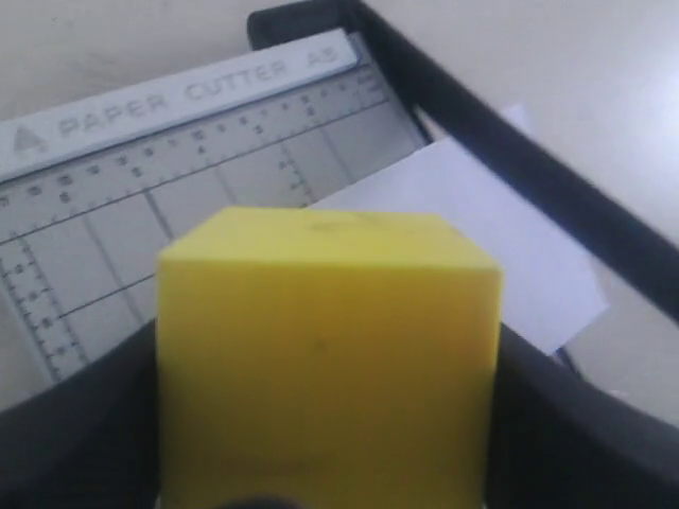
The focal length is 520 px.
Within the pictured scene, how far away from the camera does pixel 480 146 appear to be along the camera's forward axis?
21.3 cm

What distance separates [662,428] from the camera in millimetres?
68

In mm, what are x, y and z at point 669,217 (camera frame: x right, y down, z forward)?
(202, -8, 320)

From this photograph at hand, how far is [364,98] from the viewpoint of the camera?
0.234 metres

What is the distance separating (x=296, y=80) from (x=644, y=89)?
0.262m

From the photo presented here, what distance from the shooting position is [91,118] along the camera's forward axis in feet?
0.599

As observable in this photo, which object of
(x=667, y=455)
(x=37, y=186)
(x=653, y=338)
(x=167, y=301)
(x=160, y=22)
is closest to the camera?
(x=667, y=455)

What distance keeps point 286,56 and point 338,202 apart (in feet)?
0.210

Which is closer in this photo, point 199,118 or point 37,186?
point 37,186

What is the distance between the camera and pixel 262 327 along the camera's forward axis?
80 mm

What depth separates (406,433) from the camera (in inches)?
3.30

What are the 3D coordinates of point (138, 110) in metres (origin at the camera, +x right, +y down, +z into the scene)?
(-0.072, -0.043, 0.189)

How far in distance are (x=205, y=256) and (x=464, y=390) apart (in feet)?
0.152

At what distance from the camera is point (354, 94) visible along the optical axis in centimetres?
23.3

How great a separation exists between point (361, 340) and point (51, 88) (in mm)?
207

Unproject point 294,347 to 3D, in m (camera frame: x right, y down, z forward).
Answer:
(-0.007, 0.018, 0.080)

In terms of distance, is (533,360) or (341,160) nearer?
(533,360)

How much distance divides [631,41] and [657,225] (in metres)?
0.136

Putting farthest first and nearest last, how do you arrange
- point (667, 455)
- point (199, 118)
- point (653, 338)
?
point (653, 338)
point (199, 118)
point (667, 455)

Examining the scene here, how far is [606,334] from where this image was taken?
0.280 meters

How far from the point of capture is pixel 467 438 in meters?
0.086

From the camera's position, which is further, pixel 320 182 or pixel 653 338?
pixel 653 338

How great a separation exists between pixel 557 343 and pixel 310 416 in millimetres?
180
